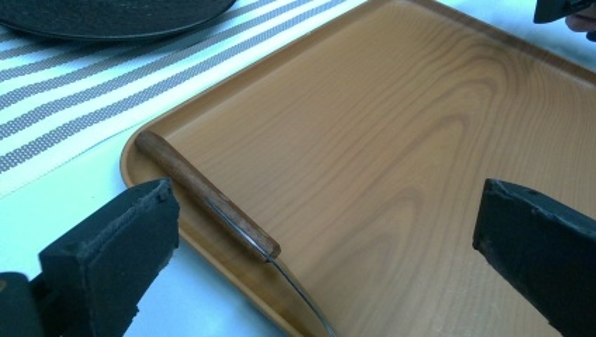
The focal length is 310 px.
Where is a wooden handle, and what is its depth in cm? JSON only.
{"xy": [153, 145], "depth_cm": 16.2}
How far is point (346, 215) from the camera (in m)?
0.167
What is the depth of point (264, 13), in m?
0.300
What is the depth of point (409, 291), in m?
0.146
